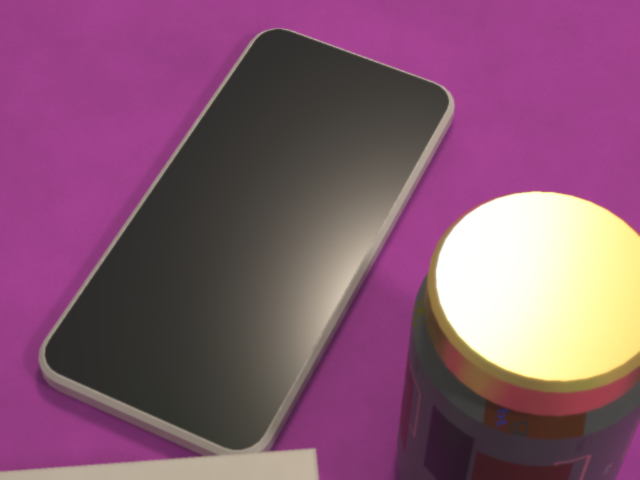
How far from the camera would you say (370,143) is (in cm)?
47.7

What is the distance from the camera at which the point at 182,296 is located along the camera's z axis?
441 mm

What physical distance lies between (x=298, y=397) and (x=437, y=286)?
0.329 ft

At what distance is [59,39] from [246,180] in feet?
0.319

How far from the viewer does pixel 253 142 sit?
0.476 m

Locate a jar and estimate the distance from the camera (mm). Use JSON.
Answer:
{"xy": [525, 345], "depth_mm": 332}

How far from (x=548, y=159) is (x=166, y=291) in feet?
0.450

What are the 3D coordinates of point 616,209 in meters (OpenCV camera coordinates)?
(0.097, -0.010, 0.473)

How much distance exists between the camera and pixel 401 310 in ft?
1.473

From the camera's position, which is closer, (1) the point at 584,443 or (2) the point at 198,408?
(1) the point at 584,443

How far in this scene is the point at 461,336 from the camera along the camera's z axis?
333 millimetres

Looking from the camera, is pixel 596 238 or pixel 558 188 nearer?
pixel 596 238

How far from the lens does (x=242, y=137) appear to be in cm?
47.7

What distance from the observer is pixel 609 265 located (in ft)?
1.131

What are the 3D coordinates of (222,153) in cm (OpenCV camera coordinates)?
(-3.2, -2.8, 47.3)

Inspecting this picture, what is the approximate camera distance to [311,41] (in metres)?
0.503

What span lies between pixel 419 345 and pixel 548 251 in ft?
0.127

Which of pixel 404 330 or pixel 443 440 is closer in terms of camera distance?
pixel 443 440
